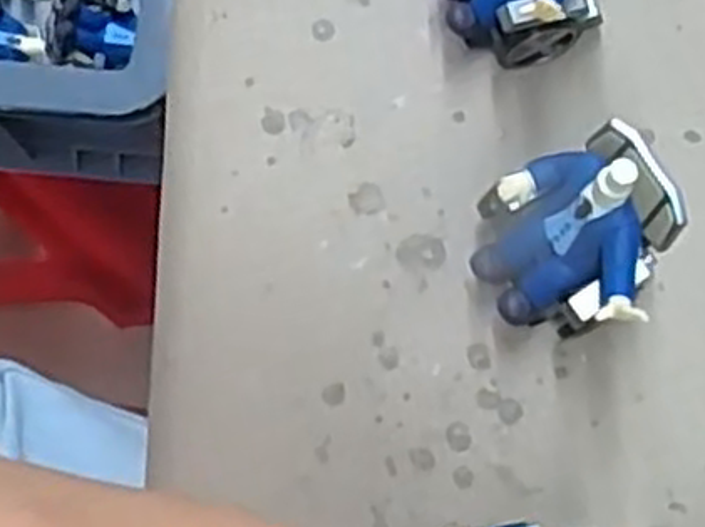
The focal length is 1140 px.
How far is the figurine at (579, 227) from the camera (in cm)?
30.7
